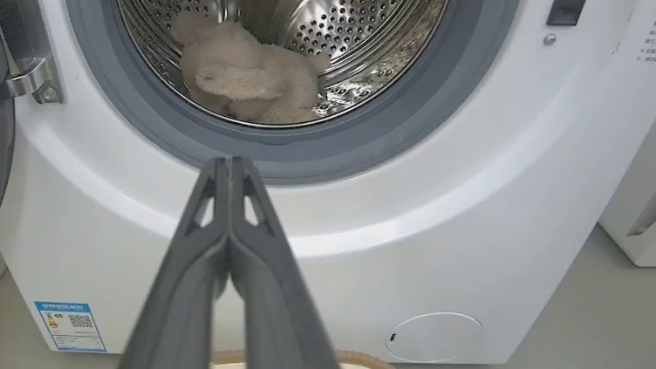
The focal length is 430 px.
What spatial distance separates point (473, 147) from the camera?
0.41 metres

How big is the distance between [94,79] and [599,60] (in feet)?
1.32

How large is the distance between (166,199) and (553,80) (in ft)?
1.18

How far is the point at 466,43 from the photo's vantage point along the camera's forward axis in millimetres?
355

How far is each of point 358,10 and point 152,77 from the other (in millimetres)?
391

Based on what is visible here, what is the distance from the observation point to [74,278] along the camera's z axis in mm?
443

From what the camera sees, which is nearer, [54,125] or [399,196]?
[54,125]

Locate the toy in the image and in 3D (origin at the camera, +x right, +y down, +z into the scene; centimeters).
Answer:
(249,77), at (-9.3, -12.7, 49.3)

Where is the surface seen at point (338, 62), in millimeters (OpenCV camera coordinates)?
(16, -191, 676)

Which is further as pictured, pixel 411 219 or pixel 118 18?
pixel 411 219

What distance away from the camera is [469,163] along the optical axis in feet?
1.40

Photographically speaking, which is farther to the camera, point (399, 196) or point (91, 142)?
point (399, 196)

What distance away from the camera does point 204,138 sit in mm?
398

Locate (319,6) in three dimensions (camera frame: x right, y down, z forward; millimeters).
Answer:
(-13, -280, 663)

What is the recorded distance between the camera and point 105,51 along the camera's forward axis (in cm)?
31.0

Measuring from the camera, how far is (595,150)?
0.41m

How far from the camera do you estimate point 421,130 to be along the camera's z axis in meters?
0.39

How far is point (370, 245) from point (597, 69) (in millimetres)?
241
